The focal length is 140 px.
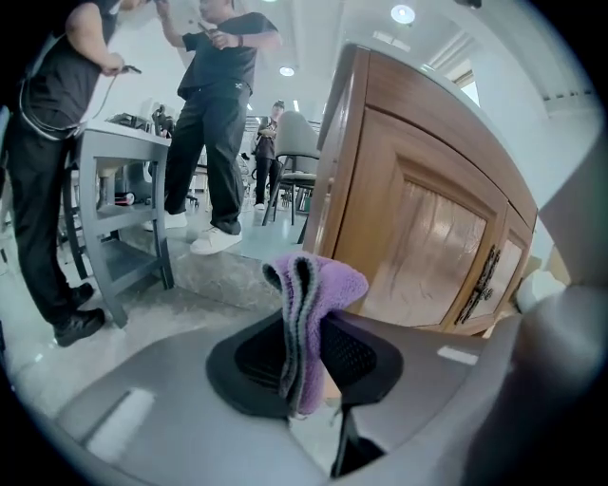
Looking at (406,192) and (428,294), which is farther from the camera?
(428,294)

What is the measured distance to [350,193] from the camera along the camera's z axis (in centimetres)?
10.6

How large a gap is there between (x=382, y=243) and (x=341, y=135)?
98 mm

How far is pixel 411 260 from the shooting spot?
0.130m

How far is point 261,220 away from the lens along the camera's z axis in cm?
132.7

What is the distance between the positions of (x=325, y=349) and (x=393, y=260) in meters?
0.104

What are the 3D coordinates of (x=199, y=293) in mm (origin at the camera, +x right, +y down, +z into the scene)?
(-578, 301, 664)

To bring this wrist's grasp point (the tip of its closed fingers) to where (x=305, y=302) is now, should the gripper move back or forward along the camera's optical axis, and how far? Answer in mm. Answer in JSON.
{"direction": "back", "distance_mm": 26}

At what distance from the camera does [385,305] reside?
146mm

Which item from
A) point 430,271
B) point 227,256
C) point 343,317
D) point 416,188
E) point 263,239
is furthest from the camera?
point 263,239

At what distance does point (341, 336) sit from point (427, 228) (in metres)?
0.134

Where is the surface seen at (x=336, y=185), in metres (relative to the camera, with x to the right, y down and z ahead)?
(0.025, -0.041, 0.104)

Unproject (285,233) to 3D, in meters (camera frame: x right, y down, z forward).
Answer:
(-0.133, -0.048, 1.044)

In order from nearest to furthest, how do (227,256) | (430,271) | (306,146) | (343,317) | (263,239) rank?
(343,317)
(430,271)
(227,256)
(306,146)
(263,239)

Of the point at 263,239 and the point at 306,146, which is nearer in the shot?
the point at 306,146

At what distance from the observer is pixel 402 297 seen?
0.143 m

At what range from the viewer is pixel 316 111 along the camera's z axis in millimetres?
3963

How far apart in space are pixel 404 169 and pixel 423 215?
5.0 centimetres

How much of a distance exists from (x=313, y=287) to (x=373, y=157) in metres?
0.108

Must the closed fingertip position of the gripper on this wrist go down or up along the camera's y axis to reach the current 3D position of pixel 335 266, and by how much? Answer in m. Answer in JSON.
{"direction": "up", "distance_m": 0.034}

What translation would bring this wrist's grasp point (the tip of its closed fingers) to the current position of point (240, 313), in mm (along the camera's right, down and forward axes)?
(-319, 315, 522)

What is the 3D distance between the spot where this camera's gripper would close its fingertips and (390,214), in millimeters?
101

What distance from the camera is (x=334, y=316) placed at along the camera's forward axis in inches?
3.31

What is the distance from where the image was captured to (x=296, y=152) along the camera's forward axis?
0.722 metres

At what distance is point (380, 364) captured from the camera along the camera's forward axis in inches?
1.64

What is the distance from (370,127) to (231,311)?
0.816 metres

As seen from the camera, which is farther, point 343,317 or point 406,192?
point 406,192
